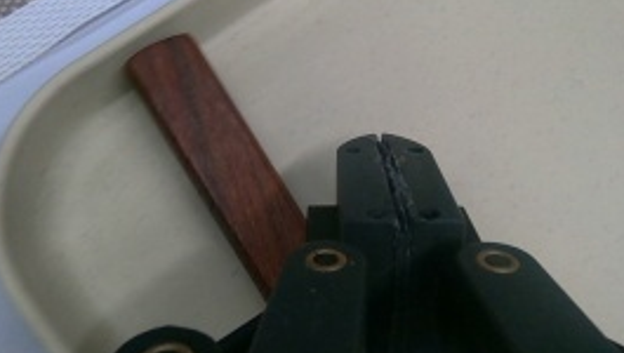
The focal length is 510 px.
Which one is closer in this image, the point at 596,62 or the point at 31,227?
the point at 31,227

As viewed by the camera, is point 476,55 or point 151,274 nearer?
point 151,274

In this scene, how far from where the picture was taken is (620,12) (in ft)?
0.453

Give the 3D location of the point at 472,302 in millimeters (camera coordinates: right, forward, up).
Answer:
(21, 66, -16)

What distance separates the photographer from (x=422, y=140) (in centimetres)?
12.1

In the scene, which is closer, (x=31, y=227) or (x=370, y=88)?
(x=31, y=227)

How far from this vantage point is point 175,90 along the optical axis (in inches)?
4.39

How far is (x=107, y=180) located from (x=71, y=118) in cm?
1.5

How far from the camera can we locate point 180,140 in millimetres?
109

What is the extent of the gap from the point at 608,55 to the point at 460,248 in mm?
92

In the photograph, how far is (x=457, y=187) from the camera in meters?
0.118

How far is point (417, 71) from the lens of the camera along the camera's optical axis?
0.414ft

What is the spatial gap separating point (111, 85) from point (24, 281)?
4.4 cm

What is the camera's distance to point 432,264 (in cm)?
7.8

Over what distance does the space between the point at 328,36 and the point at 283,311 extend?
0.083m

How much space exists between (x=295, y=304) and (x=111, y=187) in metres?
0.064

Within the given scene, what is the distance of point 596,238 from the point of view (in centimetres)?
11.6

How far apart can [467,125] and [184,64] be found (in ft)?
0.223

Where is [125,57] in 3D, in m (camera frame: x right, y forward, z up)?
(-0.040, 0.112, 0.026)

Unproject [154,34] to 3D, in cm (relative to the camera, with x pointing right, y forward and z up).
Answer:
(-3.5, 11.3, 3.2)

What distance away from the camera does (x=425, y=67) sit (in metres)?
0.127
